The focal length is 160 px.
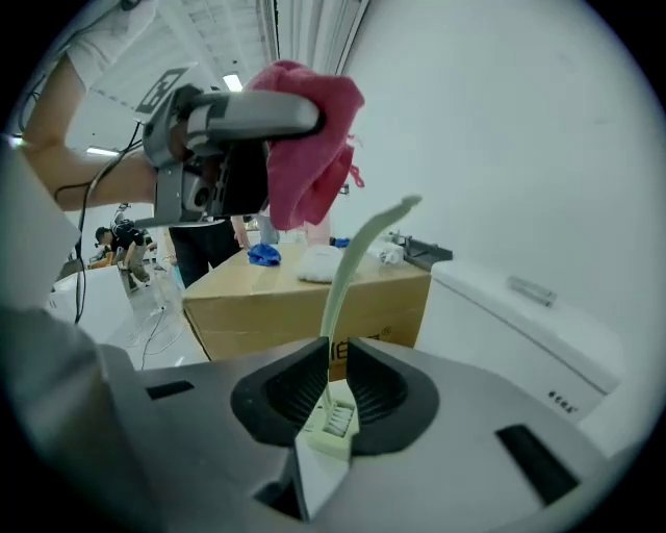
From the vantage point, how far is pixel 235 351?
0.403m

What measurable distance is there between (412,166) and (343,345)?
0.798m

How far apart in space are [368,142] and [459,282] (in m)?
1.220

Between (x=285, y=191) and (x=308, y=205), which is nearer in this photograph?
(x=285, y=191)

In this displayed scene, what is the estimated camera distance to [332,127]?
0.307 feet

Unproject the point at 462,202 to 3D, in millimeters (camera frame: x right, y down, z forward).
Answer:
(411, -192, 402)

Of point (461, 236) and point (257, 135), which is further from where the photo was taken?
point (461, 236)

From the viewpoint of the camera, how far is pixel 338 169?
0.411ft

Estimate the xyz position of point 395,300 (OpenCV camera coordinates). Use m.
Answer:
(0.186, 0.115, 0.446)

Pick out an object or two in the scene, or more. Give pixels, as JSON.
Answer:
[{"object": "toilet brush", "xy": [352, 259]}]

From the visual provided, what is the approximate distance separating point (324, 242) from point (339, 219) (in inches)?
64.93

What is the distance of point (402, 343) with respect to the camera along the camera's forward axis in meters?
0.517

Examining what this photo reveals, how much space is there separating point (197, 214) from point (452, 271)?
0.394 metres

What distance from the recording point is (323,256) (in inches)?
16.50

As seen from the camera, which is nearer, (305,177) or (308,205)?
(305,177)

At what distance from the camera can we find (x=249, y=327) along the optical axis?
388 millimetres

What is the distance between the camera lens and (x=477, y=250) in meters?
0.368

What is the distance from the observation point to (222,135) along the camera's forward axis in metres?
0.083
